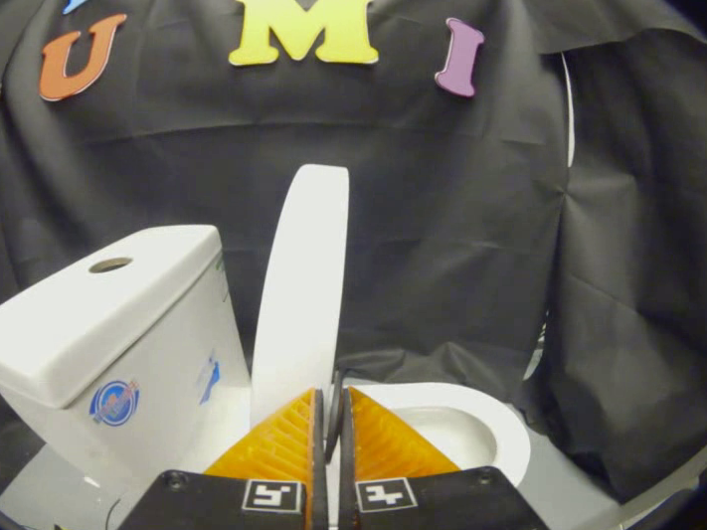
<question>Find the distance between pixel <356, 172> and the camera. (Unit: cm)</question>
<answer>89.0 cm or so.</answer>
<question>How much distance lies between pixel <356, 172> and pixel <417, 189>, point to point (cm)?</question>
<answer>approx 19.9 cm</answer>
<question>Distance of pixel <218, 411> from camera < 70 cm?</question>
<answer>Yep</answer>
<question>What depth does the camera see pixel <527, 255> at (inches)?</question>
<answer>It's roughly 40.0 in from the lens.</answer>
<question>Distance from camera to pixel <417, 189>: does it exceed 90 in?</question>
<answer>Nope</answer>
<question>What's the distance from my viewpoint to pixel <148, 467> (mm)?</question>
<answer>It's 166 mm away.</answer>
